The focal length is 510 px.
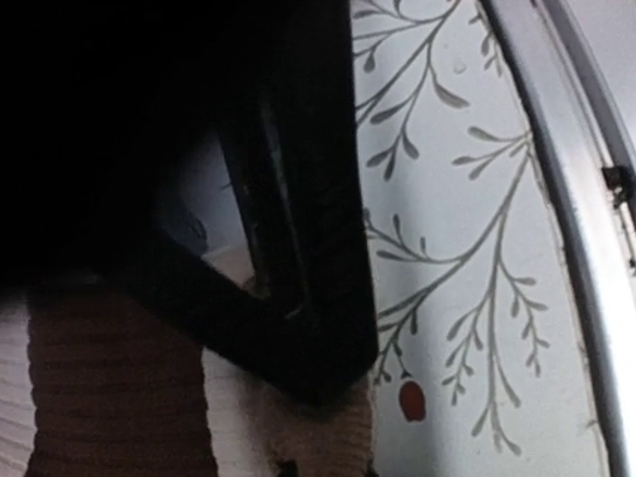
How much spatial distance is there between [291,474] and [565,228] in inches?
2.97

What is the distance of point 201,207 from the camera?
13.8 centimetres

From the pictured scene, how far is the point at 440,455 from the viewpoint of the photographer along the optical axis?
9.5 centimetres

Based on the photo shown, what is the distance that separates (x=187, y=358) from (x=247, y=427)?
0.025 m

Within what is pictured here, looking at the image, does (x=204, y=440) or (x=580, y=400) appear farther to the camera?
(x=204, y=440)

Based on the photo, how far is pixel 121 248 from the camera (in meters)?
0.064

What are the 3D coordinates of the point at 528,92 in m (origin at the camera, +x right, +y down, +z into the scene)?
(0.051, -0.036, 0.113)

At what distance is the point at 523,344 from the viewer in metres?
0.096

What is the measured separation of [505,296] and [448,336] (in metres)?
0.015

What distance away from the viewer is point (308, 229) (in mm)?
79

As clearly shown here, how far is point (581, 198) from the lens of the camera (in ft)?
0.329

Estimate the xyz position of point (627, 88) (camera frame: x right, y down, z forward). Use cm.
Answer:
(7.5, -3.6, 10.3)

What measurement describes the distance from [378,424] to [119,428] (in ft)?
0.217

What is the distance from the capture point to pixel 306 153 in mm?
75

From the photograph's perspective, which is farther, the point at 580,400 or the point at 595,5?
the point at 595,5

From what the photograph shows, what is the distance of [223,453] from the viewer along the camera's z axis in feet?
0.349

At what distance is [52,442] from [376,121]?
125 mm

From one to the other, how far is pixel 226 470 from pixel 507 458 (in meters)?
0.061

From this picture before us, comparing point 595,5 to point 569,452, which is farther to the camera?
point 595,5

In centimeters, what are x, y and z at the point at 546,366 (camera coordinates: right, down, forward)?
(4.6, 2.6, 9.3)

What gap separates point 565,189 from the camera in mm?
103
